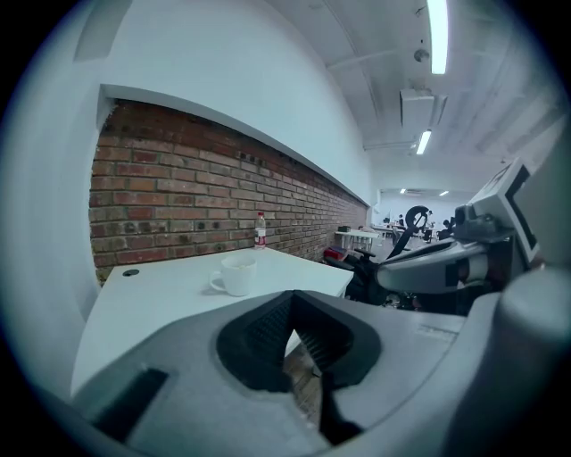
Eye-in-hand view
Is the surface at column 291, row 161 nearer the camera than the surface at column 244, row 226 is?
No
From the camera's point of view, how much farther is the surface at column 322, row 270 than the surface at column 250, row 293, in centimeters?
17.9 cm
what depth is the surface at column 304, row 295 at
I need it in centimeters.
10.0 cm
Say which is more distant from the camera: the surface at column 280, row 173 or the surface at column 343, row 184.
The surface at column 343, row 184
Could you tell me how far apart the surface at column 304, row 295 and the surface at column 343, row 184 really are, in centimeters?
176.3 cm
